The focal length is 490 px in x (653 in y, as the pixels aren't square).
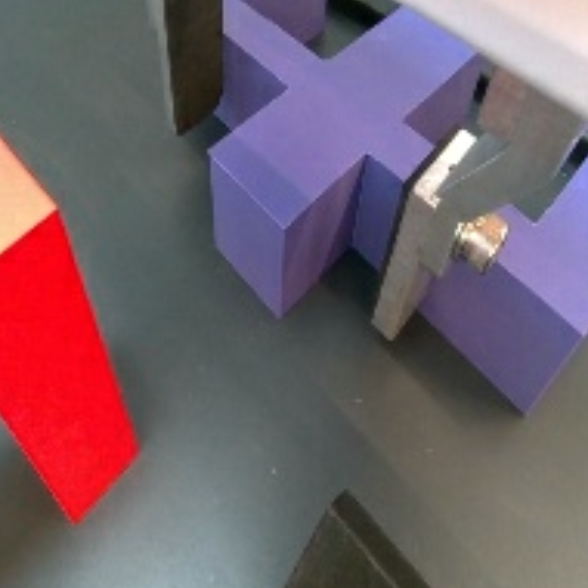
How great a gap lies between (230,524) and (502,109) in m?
0.092

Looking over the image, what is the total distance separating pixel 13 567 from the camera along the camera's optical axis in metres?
0.108

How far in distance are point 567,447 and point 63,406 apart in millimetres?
126

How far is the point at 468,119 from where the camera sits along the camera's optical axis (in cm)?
19.8

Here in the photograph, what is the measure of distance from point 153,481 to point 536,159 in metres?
0.101

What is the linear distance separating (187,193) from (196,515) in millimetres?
86

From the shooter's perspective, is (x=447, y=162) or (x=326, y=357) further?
(x=326, y=357)

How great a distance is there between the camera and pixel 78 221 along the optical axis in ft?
0.522

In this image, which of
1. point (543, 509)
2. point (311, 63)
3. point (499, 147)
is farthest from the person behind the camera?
point (311, 63)

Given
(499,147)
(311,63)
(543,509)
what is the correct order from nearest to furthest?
(499,147), (543,509), (311,63)

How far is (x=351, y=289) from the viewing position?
154mm

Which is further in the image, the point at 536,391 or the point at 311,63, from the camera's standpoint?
the point at 311,63

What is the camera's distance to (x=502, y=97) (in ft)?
0.321

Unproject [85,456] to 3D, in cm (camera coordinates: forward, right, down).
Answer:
(10.5, -4.7, 2.7)

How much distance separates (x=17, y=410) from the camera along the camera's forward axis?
82 mm

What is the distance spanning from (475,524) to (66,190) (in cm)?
15.0

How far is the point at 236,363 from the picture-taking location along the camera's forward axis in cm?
13.8

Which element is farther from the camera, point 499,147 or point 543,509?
point 543,509

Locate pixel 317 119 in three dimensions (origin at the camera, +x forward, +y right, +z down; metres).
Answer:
(0.143, 0.007, -0.039)

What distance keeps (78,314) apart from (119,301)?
6.4 centimetres

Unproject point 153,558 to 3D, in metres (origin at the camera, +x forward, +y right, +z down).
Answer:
(0.112, -0.033, 0.047)

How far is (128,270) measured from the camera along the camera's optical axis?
15.1 cm

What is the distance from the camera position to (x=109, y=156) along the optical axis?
0.175 meters
